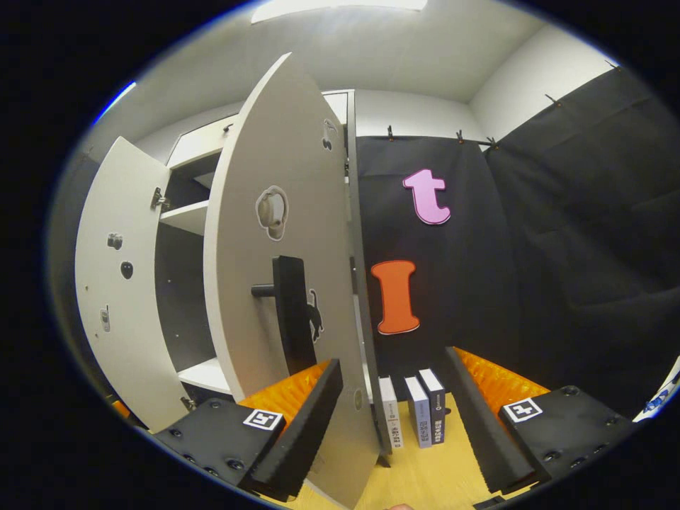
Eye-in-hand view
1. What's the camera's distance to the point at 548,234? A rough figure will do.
63 centimeters
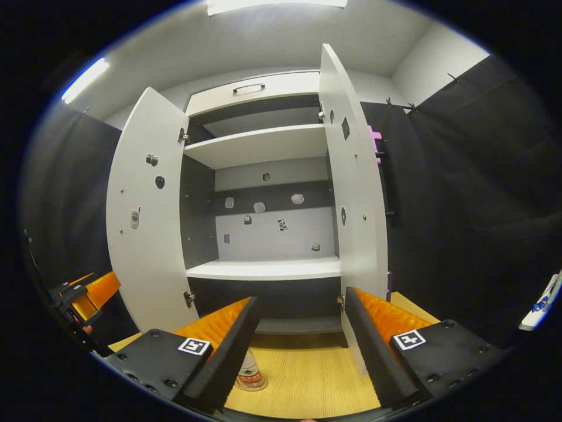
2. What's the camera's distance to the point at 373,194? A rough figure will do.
21 centimeters
